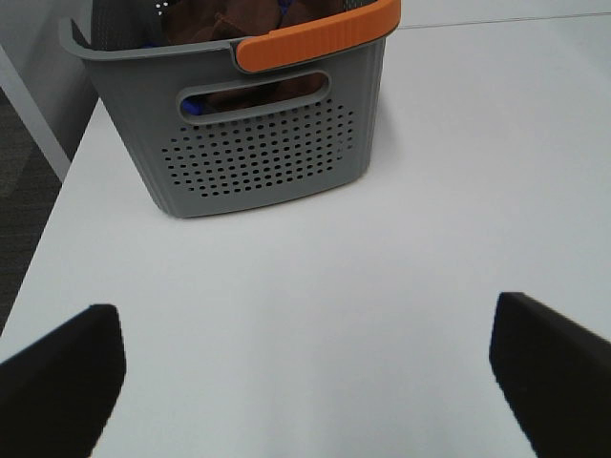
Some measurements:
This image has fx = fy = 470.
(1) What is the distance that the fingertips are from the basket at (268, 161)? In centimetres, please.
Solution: The gap is 32.1 cm.
